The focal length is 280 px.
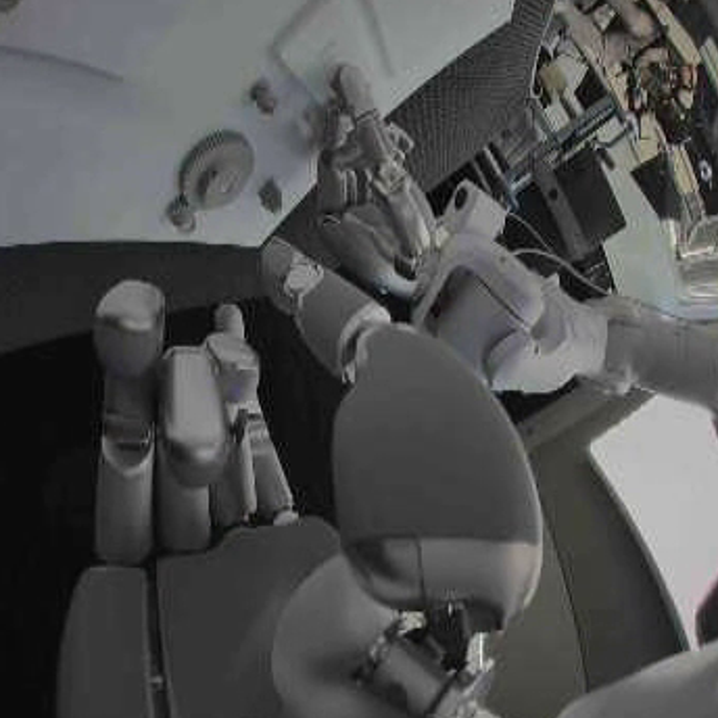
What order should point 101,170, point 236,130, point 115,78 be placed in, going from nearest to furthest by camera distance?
1. point 115,78
2. point 101,170
3. point 236,130

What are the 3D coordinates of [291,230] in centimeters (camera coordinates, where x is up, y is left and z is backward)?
(15.1, 9.5, -38.9)

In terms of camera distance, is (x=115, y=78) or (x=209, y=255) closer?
(x=115, y=78)

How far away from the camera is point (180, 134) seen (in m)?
0.134

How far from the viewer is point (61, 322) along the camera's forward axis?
175mm

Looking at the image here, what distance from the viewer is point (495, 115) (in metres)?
0.443

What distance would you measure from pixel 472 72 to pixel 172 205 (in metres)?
0.369

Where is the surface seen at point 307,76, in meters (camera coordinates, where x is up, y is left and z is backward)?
(0.160, 0.028, -0.159)

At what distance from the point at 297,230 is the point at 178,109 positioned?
0.289 metres

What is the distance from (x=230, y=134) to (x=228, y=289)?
29.4 centimetres

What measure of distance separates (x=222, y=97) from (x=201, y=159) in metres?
0.038

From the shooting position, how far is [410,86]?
0.242 meters

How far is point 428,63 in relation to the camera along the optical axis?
0.720 feet

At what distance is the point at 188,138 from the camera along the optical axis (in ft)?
0.464

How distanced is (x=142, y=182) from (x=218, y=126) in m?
0.062

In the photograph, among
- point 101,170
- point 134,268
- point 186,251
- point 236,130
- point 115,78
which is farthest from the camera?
point 186,251

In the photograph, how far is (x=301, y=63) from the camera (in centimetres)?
14.6

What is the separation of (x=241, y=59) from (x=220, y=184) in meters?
0.077

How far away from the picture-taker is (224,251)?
315 mm

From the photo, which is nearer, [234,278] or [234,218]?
[234,218]

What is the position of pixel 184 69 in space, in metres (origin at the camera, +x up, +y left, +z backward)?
(0.126, 0.085, -0.100)

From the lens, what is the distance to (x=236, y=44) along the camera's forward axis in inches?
4.27

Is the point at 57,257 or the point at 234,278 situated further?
the point at 234,278
